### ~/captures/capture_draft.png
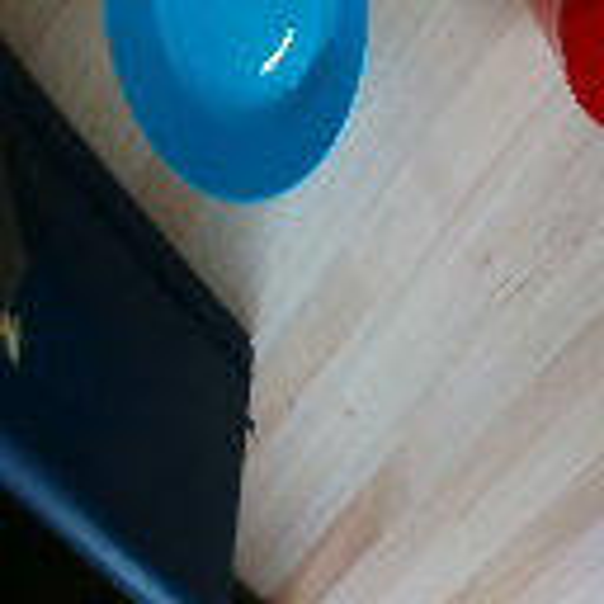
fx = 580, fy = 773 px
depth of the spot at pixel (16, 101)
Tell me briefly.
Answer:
It's 27.4 centimeters away.
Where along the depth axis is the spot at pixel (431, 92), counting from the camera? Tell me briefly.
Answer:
That's 30.9 centimeters.
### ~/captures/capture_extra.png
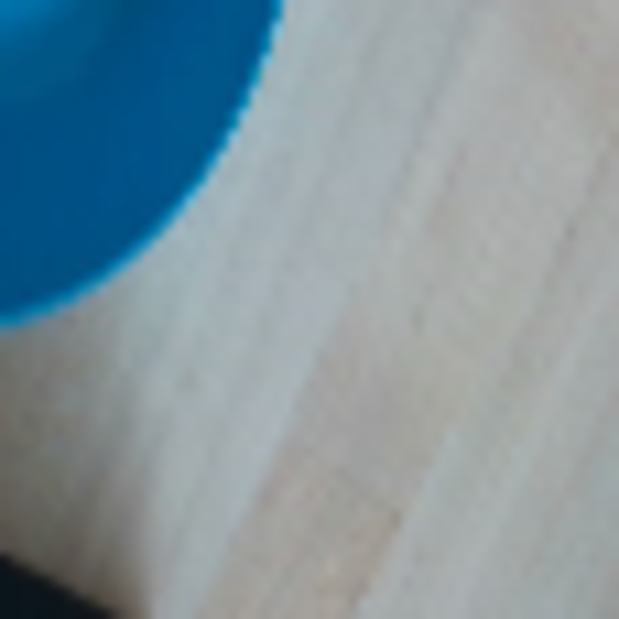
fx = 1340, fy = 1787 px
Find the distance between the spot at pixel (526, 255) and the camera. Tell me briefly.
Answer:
Maybe 28.4 centimeters.
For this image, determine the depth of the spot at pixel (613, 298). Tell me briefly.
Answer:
Roughly 28.9 centimeters from the viewpoint.
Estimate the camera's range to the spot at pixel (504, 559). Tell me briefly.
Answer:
It's about 30.8 centimeters away.
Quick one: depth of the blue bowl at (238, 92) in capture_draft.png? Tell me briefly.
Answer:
I'd say 30.4 centimeters.
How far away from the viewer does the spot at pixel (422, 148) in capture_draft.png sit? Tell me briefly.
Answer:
About 32.0 centimeters from the camera.
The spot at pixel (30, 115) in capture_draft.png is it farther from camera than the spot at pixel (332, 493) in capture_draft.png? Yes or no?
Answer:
No.
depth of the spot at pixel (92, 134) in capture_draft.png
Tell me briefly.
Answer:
It's about 31.1 centimeters away.
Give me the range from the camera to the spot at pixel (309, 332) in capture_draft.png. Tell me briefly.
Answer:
Somewhere near 35.8 centimeters.
